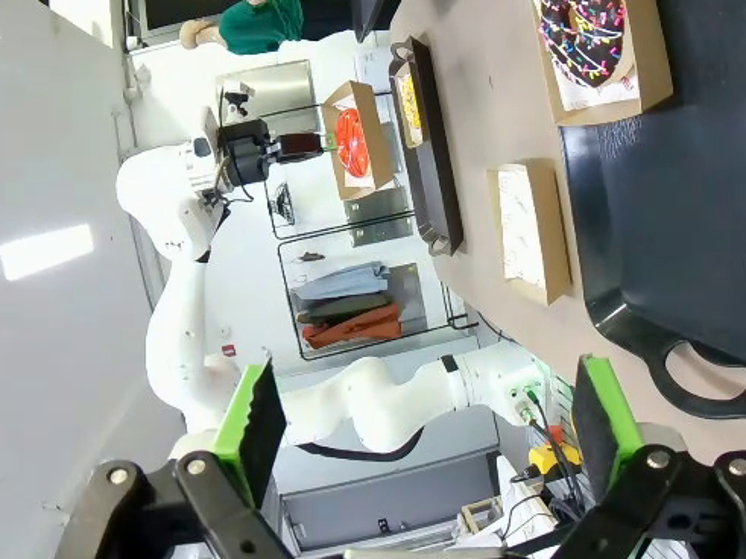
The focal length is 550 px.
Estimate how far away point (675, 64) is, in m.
0.31
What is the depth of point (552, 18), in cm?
37.0
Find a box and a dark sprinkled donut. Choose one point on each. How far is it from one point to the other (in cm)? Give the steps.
Box: at (532, 175), depth: about 53.2 cm
Dark sprinkled donut: at (584, 12), depth: about 33.2 cm
Gap in the image plane: about 9.2 cm
Depth gap = 53.2 - 33.2 = 20.0 cm
Total distance = sqrt(gap in the image plane^2 + depth gap^2) = sqrt(9.2^2 + 20.0^2) = 22.0 cm
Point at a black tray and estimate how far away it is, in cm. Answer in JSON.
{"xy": [725, 213], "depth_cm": 29.2}
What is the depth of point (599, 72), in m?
0.34
